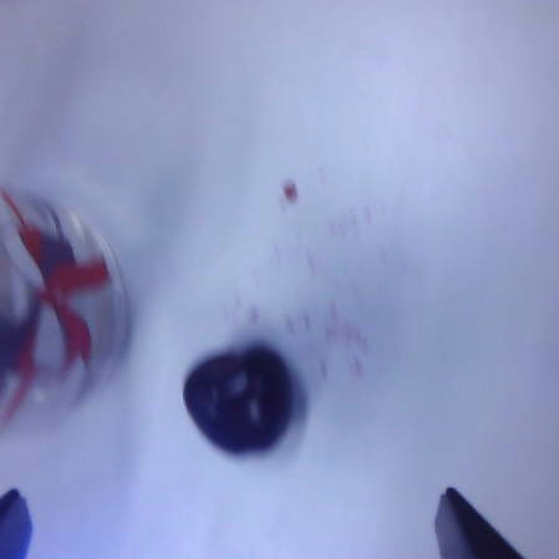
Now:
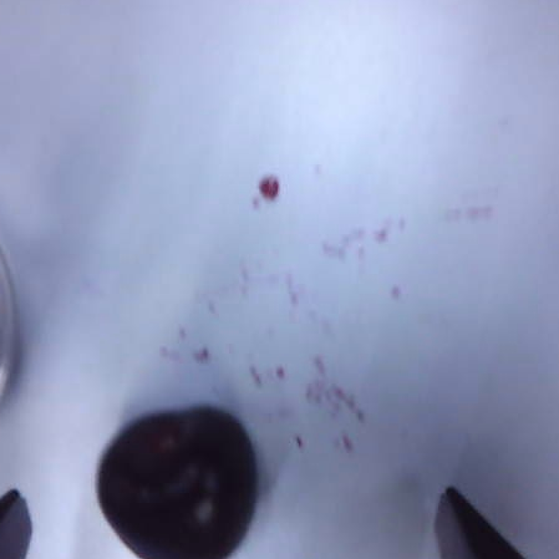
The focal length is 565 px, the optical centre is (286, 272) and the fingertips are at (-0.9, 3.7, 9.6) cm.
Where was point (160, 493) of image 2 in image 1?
[225, 395]
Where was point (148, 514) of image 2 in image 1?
[218, 408]
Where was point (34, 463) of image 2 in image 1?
[142, 399]
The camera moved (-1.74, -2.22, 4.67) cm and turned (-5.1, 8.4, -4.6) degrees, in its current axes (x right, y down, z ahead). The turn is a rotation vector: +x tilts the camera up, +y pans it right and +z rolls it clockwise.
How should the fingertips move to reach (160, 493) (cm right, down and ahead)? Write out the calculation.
In image 1: (225, 395)
Lens distortion: small
With the camera's turn undone = (225, 395) rotated by (5.1, -8.4, 4.6) degrees = (133, 337)
Shift in y = 337 - 493 = -156 px
Pixels from centre = 337 - 272 = 65 px
Depth = (focal length · move down - pixels from centre · move ahead) / shift = (565 · (-2.22) - 65 · 4.67) / (-156) = (-1254.3 - 303.55) / (-156) = -1557.85 / (-156) = 10.0 cm
Right of the camera = (x - centre x) · depth / focal length = (160 - 286) · 10.0 / 565 = -2.2 cm
Down from the camera = (y - centre y) · depth / focal length = (493 - 272) · 10.0 / 565 = 3.9 cm
Offset = (right, down, depth) - fingertips = (-2.2, 3.9, 10.0) - (-0.9, 3.7, 9.6) = (-1.3, 0.2, 0.4) cm
Between the fingers? yes
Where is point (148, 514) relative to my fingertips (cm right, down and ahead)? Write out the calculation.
In image 1: (218, 408)
Lens distortion: small
With the camera's turn undone = (218, 408) rotated by (5.1, -8.4, 4.6) degrees = (125, 350)
Shift in y = 350 - 514 = -164 px
Pixels from centre = 350 - 272 = 78 px
Depth = (focal length · move down - pixels from centre · move ahead) / shift = (565 · (-2.22) - 78 · 4.67) / (-164) = (-1254.3 - 364.26) / (-164) = -1618.56 / (-164) = 9.9 cm
Right of the camera = (x - centre x) · depth / focal length = (148 - 286) · 9.9 / 565 = -2.4 cm
Down from the camera = (y - centre y) · depth / focal length = (514 - 272) · 9.9 / 565 = 4.2 cm
Offset = (right, down, depth) - fingertips = (-2.4, 4.2, 9.9) - (-0.9, 3.7, 9.6) = (-1.5, 0.5, 0.3) cm
Between the fingers? yes
